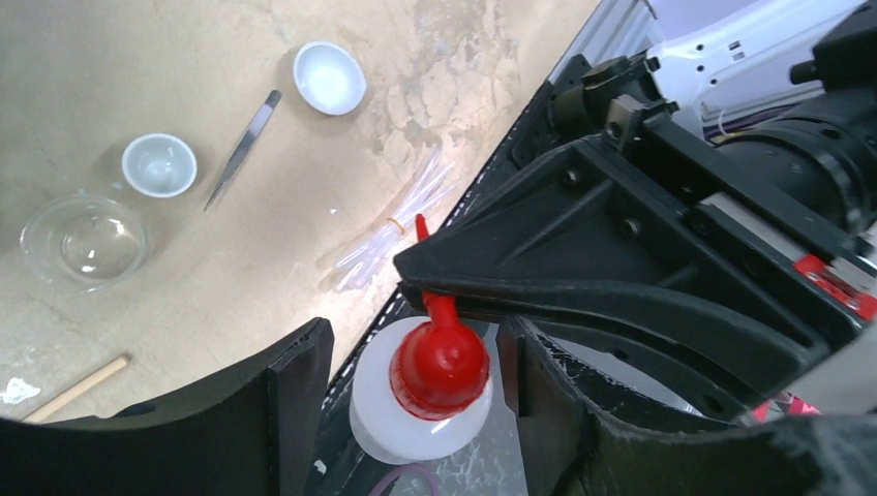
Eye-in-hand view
Input: If the wooden stick at <78, 388> slid into the red cap at <440, 362>, which way would the red cap at <440, 362> get knocked from the camera's view, left or right?
[A] right
[B] left
Output: [A]
Input: For which would a laser rangefinder at the camera measure a longer light flight time: the wooden stick at <78, 388> or the red cap at <440, 362>?
[A] the red cap
[B] the wooden stick
Output: [B]
Input: Would the wooden stick at <78, 388> have to shift right in the image to move horizontally toward the red cap at <440, 362>?
[A] yes
[B] no
Output: [A]
